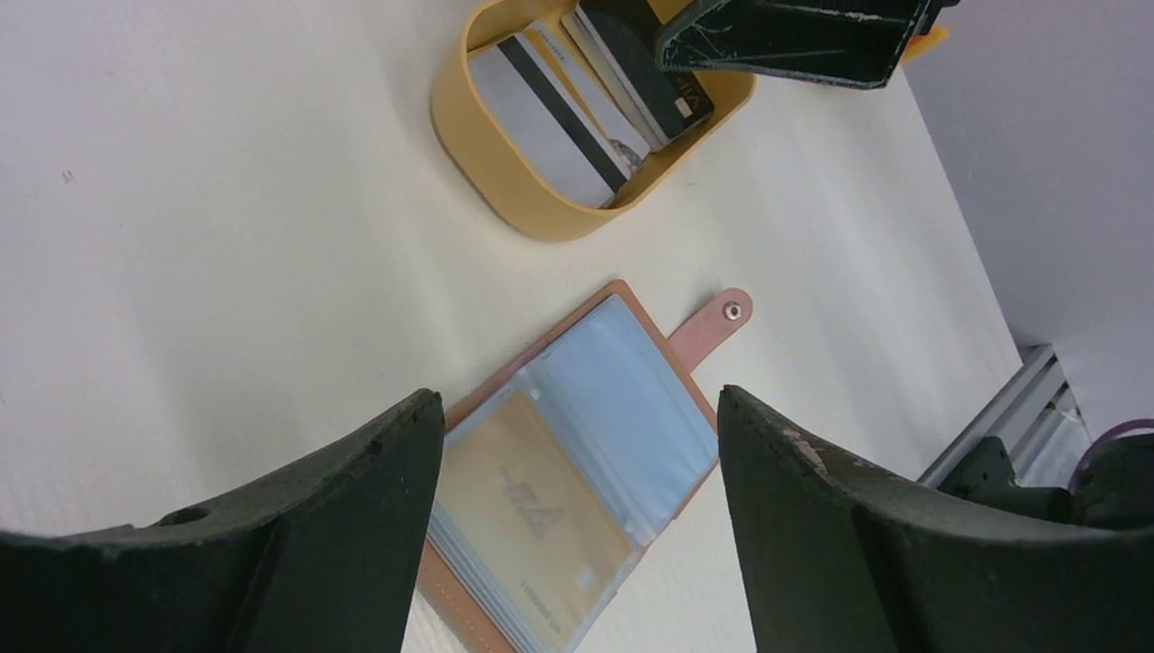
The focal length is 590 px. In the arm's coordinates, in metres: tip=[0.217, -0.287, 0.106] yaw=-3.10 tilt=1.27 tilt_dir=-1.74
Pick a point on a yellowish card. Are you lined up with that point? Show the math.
Yellowish card: at (523, 506)
Going straight down, the gripper lands at: (444, 445)
Offset right in the picture ≈ 0.028 m
Offset up in the picture ≈ -0.023 m
Picture right, in the arm's axes = (cos(yaw), sin(yaw)) = (cos(-3.10), sin(-3.10)) = (-0.999, -0.042)
Picture up, in the arm's axes = (-sin(yaw), cos(yaw)) = (0.042, -0.999)
Move = offset right × picture right + offset up × picture up = 0.028 × (-0.999, -0.042) + (-0.023) × (0.042, -0.999) = (-0.029, 0.022) m
Goal = tip + move = (0.217, -0.287) + (-0.029, 0.022) = (0.188, -0.265) m
Distance to move = √((-0.029)² + 0.022²) = 0.036 m
Lined up (within 0.02 m)? 0.036 ≥ 0.02, so no
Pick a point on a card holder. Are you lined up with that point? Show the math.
Card holder: at (579, 461)
Going straight down, the gripper lands at: (444, 445)
Offset right in the picture ≈ 0.055 m
Offset up in the picture ≈ -0.005 m
Picture right, in the arm's axes = (cos(yaw), sin(yaw)) = (cos(-3.10), sin(-3.10)) = (-0.999, -0.042)
Picture up, in the arm's axes = (-sin(yaw), cos(yaw)) = (0.042, -0.999)
Move = offset right × picture right + offset up × picture up = 0.055 × (-0.999, -0.042) + (-0.005) × (0.042, -0.999) = (-0.055, 0.003) m
Goal = tip + move = (0.217, -0.287) + (-0.055, 0.003) = (0.162, -0.284) m
Distance to move = √((-0.055)² + 0.003²) = 0.055 m
Lined up (within 0.02 m)? 0.055 ≥ 0.02, so no
